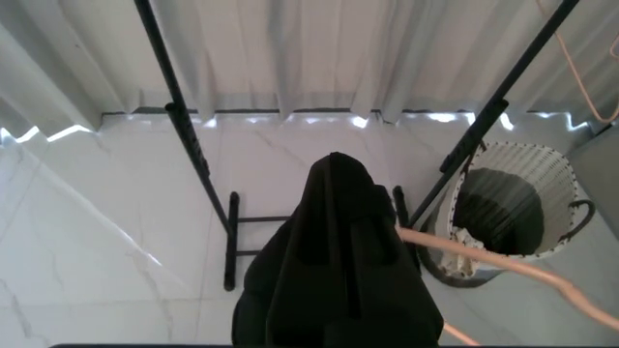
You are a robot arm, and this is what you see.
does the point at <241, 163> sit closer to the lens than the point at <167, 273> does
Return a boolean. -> false
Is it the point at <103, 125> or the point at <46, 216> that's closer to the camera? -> Looks like the point at <46, 216>.
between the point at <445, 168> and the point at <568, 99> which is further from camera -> The point at <568, 99> sits farther back.
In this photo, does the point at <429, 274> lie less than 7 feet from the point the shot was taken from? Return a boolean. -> true
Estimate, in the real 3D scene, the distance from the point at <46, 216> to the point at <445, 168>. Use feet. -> I'd say 5.0 feet.
